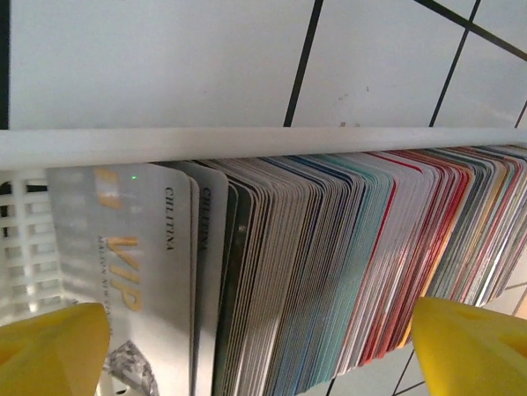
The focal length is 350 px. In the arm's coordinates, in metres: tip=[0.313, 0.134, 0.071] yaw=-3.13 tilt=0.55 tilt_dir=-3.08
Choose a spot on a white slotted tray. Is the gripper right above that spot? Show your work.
White slotted tray: at (233, 139)
Where the gripper would land: (254, 314)
Error right in the image: about 0.006 m, after correcting for the viewing angle (in raw pixels, the point is left of the landing spot)
Error up in the image: about 0.045 m
Image right, in the arm's axes = (cos(yaw), sin(yaw)) = (cos(-3.13), sin(-3.13)) = (-1.000, -0.012)
Image up, in the arm's axes = (-sin(yaw), cos(yaw)) = (0.012, -1.000)
Move = error right * image right + error up * image up = 0.006 * (-1.000, -0.012) + 0.045 * (0.012, -1.000) = (-0.005, -0.045) m
New position = tip + move = (0.313, 0.134) + (-0.005, -0.045) = (0.308, 0.089) m
Distance to move = sqrt((-0.005)^2 + (-0.045)^2) = 0.045 m
Lined up (within 0.02 m)? 0.045 >= 0.02, so no
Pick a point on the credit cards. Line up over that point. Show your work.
Credit cards: at (322, 265)
Where the gripper would land: (254, 314)
Error right in the image: about 0.024 m
Error up in the image: about 0.007 m
Image right, in the arm's axes = (cos(yaw), sin(yaw)) = (cos(-3.13), sin(-3.13)) = (-1.000, -0.012)
Image up, in the arm's axes = (-sin(yaw), cos(yaw)) = (0.012, -1.000)
Move = error right * image right + error up * image up = 0.024 * (-1.000, -0.012) + 0.007 * (0.012, -1.000) = (-0.024, -0.007) m
New position = tip + move = (0.313, 0.134) + (-0.024, -0.007) = (0.289, 0.127) m
Distance to move = sqrt((-0.024)^2 + (-0.007)^2) = 0.025 m
Already lined up (within 0.02 m)? 0.025 >= 0.02, so no
